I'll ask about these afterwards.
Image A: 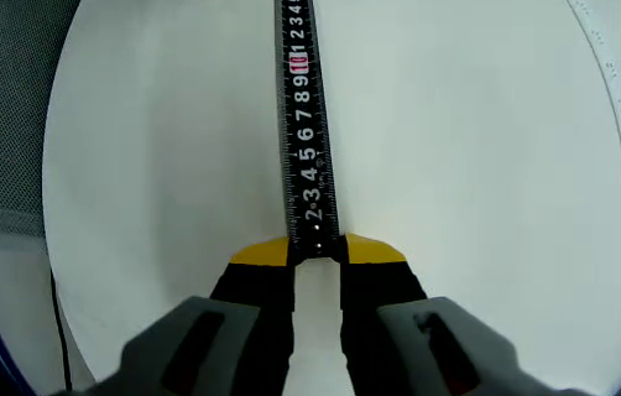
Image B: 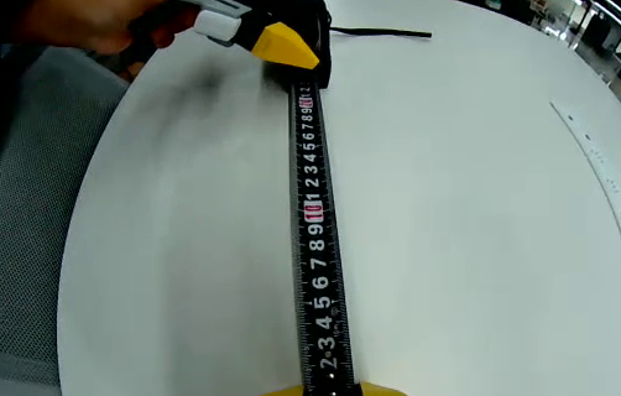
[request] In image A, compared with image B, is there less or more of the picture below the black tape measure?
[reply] more
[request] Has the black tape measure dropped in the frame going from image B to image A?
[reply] no
